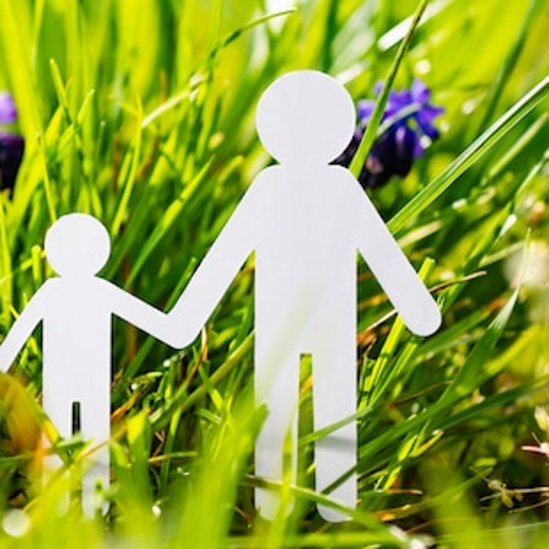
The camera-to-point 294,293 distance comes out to 15.0 inches.
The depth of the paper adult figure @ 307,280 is 15.1 inches.
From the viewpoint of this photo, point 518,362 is 17.0 inches away.
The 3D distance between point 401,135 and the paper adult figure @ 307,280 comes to 2.5 inches.
